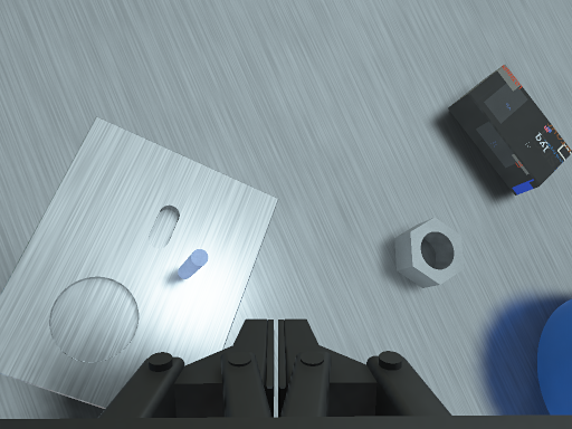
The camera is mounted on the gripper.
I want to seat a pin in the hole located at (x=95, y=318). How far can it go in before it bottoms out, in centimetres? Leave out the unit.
0.6
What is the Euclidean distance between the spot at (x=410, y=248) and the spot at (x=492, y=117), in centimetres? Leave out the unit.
10.0
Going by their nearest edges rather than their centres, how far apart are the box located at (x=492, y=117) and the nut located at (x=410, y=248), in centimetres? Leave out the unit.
6.4
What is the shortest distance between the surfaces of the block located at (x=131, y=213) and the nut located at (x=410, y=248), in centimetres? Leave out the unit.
7.7
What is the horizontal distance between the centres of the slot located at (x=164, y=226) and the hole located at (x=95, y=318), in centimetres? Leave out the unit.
4.7
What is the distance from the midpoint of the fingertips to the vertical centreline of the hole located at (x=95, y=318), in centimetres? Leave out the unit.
4.6
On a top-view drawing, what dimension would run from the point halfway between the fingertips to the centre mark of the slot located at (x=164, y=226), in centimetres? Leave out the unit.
5.6
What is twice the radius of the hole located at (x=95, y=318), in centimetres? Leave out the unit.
3.4
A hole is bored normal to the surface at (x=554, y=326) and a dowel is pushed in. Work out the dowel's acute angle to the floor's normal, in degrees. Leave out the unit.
79
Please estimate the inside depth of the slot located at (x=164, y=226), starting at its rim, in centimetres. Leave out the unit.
0.7
